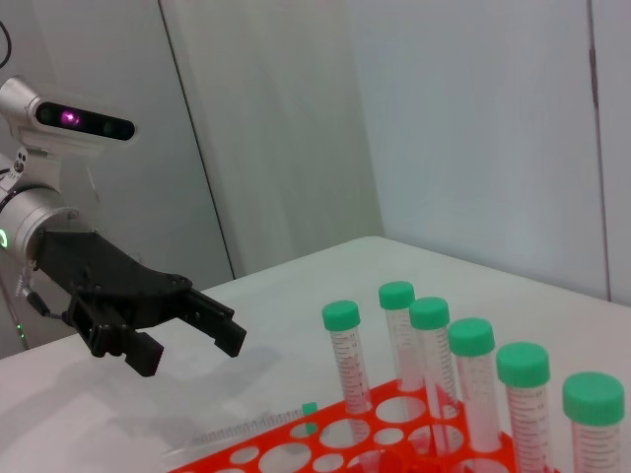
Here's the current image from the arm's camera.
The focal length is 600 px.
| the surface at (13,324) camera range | 1879 millimeters |
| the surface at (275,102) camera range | 1385 millimeters |
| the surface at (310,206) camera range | 1404 millimeters |
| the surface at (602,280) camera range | 579 millimeters |
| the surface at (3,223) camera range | 468 millimeters |
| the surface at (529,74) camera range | 577 millimeters |
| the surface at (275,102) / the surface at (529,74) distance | 879 millimeters |
